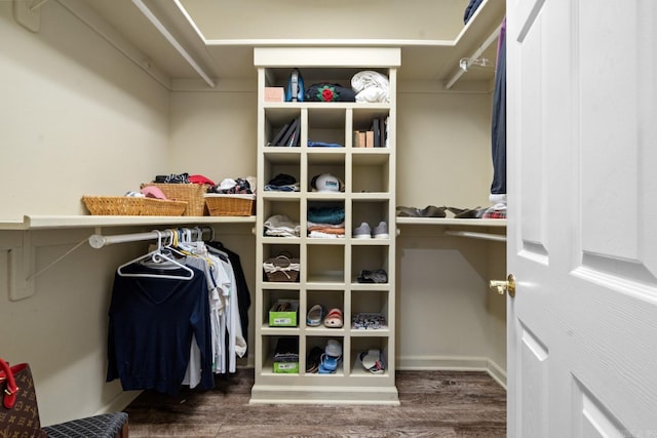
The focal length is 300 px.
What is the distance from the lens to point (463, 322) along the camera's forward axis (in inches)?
86.5

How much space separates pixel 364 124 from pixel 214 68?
1.11 meters

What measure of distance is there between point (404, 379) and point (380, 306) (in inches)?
20.0

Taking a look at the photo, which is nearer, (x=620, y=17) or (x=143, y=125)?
(x=620, y=17)

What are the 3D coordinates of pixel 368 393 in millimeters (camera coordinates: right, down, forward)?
(235, 1040, 1775)

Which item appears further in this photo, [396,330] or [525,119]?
[396,330]

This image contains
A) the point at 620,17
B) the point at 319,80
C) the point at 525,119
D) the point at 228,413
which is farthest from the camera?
the point at 319,80

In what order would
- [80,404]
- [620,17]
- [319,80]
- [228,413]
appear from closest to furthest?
[620,17]
[80,404]
[228,413]
[319,80]

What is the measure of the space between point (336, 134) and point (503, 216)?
1.26 m

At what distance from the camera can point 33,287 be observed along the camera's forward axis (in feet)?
3.80

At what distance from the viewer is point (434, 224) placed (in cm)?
201

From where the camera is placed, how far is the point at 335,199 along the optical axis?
1.85 meters

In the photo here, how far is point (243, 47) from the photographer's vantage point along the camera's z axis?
1.79 m

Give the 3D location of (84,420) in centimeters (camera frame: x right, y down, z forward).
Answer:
(-87, 71, 106)

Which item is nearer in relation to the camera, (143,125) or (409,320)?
(143,125)

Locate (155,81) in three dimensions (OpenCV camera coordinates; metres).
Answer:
(-1.15, -0.92, 1.99)

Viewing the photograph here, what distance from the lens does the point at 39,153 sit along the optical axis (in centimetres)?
118

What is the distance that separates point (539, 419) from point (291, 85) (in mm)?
1858

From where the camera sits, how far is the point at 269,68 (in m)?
1.84

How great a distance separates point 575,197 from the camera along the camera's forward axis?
570 mm

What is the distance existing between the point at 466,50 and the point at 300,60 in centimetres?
101

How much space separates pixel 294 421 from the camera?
5.30 ft

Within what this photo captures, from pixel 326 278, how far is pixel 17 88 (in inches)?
68.1
